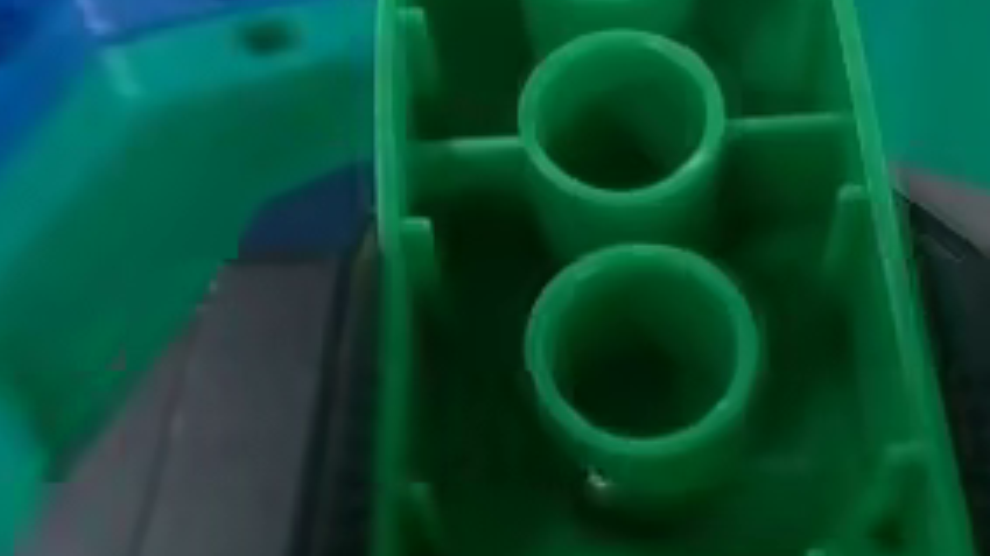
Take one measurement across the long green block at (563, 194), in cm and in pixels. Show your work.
True span ≈ 2.8 cm
Edge pixels: (378, 207), (885, 174)
Span in the image = √((885 - 378)² + (207 - 174)²) = 508 px
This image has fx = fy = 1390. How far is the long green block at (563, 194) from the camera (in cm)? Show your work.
Depth = focal length · true span / span in the image = 1390 · 2.8 / 508 = 7.7 cm
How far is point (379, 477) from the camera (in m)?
0.069
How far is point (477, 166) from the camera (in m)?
0.081
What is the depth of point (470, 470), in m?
0.079
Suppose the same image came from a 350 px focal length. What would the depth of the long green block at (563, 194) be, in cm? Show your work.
Depth = focal length · true span / span in the image = 350 · 2.8 / 508 = 1.9 cm
